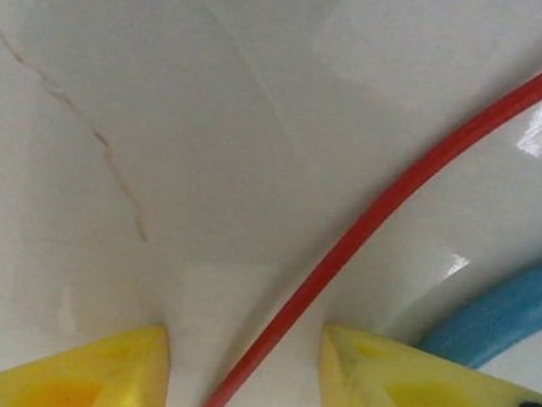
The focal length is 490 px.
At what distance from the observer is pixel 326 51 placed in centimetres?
6.9

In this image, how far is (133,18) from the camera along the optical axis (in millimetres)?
64

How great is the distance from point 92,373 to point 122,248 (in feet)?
0.065

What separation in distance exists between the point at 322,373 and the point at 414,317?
0.065ft

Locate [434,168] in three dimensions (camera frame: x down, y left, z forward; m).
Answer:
(-0.005, -0.025, 0.077)

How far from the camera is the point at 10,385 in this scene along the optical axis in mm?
68

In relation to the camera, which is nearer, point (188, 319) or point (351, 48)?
point (351, 48)

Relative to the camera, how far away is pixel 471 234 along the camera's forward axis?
85 millimetres

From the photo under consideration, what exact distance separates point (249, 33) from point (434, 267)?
5.1 centimetres

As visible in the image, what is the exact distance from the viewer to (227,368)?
0.315ft

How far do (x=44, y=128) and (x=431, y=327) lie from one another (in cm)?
7.5

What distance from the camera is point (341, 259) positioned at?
8.3 centimetres

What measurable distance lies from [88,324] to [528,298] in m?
0.077

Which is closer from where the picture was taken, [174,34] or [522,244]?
[174,34]

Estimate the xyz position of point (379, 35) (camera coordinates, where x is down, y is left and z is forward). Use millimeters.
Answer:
(-23, -15, 68)

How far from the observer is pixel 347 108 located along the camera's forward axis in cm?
7.3

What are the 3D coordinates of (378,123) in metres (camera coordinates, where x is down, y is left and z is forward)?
(-0.012, -0.016, 0.074)

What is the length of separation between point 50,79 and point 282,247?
45 mm

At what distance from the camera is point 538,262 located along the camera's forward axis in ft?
0.288

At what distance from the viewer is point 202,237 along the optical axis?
8.2cm
